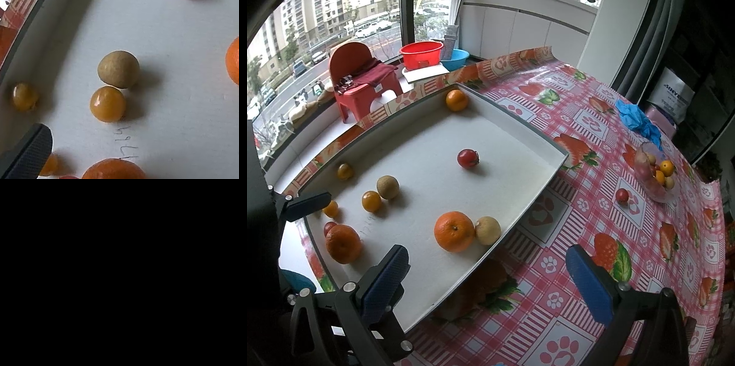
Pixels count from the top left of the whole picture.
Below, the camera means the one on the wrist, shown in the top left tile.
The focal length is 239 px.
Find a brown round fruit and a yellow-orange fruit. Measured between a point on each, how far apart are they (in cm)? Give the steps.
Brown round fruit: at (118, 68), depth ≈ 15.2 cm
Yellow-orange fruit: at (107, 103), depth ≈ 14.3 cm
Difference across the image ≈ 2.2 cm
Depth difference = 15.2 − 14.3 = 0.9 cm
Distance = √(difference across the image² + depth difference²) = √(2.2² + 0.9²) = 2.4 cm
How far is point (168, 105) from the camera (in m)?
0.16
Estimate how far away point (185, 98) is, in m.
0.16
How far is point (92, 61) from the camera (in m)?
0.18
